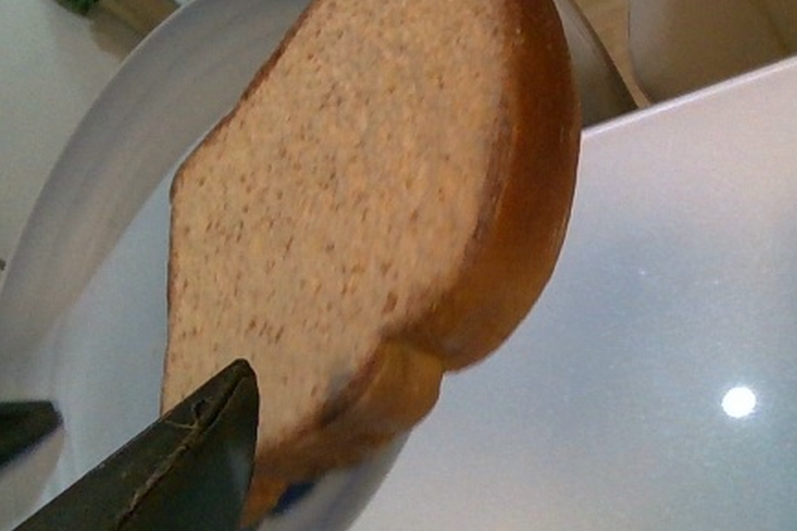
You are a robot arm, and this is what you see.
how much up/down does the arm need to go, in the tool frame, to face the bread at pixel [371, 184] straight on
up: 0.4 inches
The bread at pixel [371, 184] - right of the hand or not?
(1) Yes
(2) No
(2) No
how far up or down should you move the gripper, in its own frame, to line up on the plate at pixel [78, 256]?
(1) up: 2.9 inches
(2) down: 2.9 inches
(2) down: 2.9 inches
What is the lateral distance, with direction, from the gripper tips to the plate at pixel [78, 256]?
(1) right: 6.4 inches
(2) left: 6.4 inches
(2) left: 6.4 inches
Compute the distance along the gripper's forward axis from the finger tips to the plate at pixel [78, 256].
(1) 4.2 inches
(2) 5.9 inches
(2) 5.9 inches
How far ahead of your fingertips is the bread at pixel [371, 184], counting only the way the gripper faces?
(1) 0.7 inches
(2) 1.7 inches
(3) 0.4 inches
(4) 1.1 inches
(2) 1.7 inches
